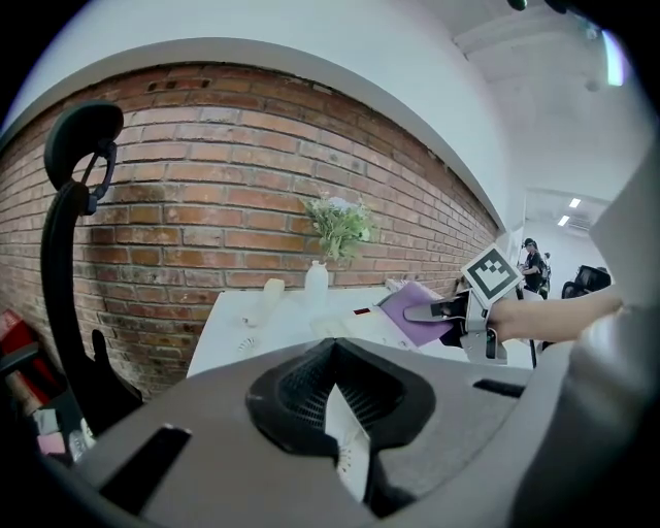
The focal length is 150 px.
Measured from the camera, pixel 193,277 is 364 mm away.
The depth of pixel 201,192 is 324 mm.
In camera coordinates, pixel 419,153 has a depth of 597 mm.
